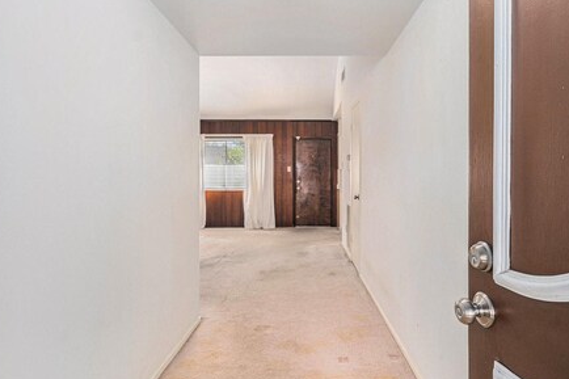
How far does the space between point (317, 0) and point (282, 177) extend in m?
5.82

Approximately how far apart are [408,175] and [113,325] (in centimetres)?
165

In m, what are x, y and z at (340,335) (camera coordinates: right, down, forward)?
(0.39, 0.98, 2.44)

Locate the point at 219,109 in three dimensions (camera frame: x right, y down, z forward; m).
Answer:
(-1.22, -1.54, 7.23)

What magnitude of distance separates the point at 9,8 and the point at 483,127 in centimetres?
126

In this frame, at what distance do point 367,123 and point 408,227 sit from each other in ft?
4.98

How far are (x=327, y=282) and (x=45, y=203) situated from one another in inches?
113

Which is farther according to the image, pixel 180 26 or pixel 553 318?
pixel 180 26

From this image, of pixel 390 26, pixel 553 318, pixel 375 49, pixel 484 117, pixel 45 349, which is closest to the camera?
pixel 553 318

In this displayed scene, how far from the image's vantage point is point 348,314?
9.22ft

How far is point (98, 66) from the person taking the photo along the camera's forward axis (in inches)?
58.8

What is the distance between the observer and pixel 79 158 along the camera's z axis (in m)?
1.37

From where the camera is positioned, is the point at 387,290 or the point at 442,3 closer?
the point at 442,3

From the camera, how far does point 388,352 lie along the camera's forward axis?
7.11 ft

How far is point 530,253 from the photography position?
570 millimetres

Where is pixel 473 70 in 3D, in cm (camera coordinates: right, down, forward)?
(40, -25, 74)

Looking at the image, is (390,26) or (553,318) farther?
(390,26)

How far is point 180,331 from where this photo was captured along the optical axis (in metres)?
2.34

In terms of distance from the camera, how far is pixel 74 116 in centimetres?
135

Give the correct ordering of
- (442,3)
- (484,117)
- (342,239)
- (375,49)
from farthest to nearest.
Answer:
(342,239)
(375,49)
(442,3)
(484,117)

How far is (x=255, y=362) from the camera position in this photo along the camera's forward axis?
213cm

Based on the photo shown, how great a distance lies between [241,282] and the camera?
3766mm

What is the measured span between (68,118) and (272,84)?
200 inches
